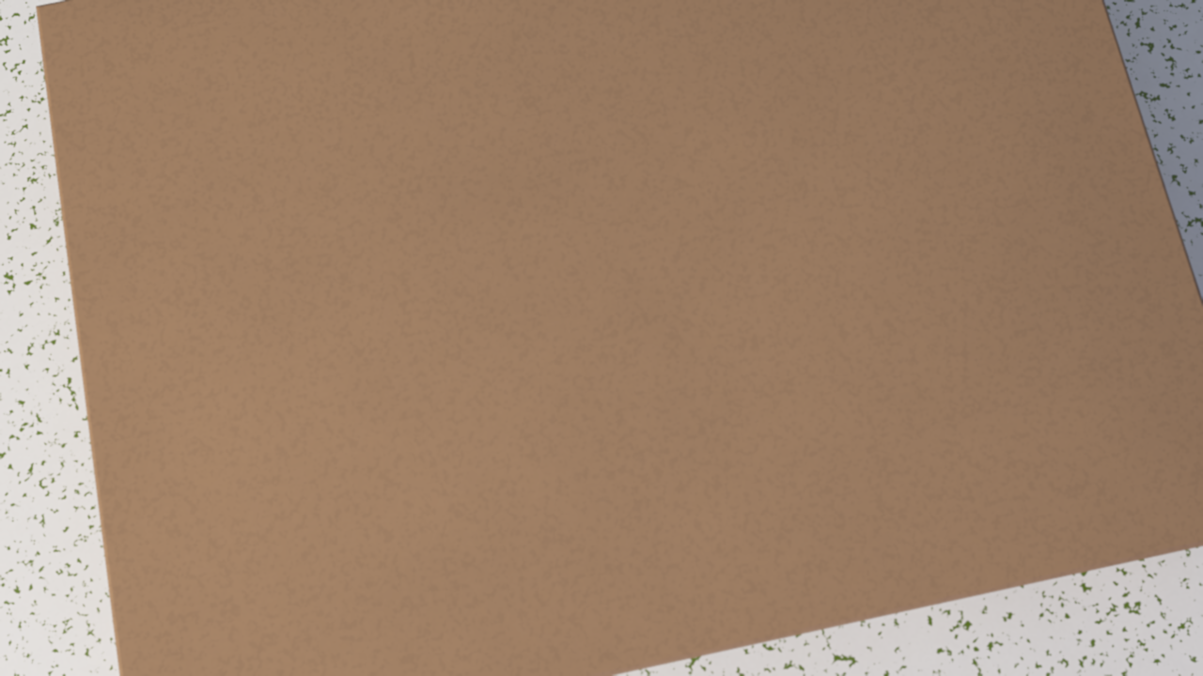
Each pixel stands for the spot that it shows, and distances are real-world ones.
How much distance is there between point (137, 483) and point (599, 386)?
0.073 metres

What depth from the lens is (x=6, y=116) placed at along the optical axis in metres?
0.249

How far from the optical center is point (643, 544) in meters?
0.201

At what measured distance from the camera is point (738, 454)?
20.4 centimetres

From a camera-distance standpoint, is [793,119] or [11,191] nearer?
[793,119]

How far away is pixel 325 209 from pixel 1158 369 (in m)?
0.134

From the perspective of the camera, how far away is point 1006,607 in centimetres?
22.6

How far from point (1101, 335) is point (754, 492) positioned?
0.060 metres

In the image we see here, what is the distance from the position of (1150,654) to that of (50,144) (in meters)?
0.217

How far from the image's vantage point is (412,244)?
212 mm

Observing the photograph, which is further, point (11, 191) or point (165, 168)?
point (11, 191)

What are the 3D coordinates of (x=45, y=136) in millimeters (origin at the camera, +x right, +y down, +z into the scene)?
(-104, -38, 248)

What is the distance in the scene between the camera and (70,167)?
0.216 m

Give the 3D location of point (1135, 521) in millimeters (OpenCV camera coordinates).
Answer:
(81, 28, 201)

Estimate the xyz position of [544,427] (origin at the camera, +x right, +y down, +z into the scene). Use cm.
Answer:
(-0.9, 1.4, 20.5)

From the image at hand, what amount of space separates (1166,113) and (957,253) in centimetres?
6.7

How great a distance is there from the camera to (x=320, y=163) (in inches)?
8.47

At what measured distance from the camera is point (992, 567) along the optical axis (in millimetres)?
199

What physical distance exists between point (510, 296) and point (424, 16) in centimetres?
5.1

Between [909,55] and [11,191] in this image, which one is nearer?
[909,55]

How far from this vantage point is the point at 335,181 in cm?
21.5
